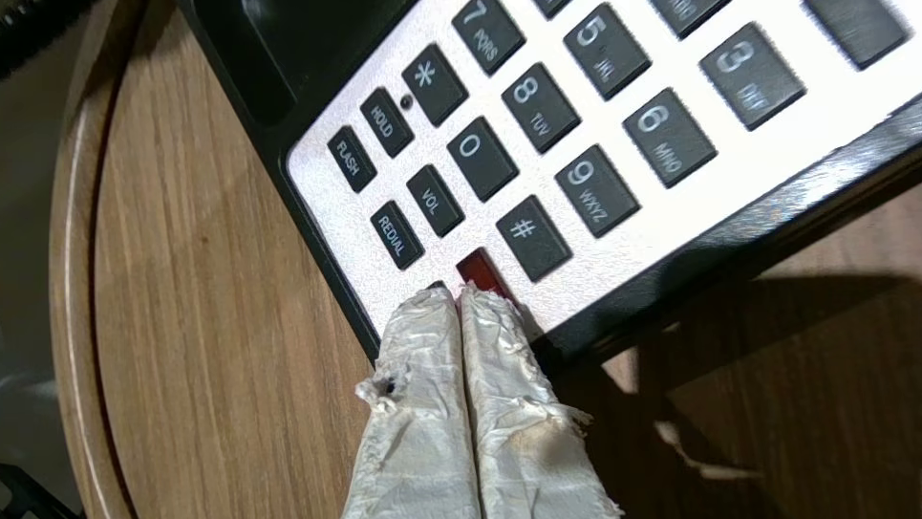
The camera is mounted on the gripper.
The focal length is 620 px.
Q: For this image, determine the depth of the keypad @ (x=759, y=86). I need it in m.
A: ~0.098m
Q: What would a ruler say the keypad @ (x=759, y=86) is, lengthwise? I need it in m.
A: ~0.015m
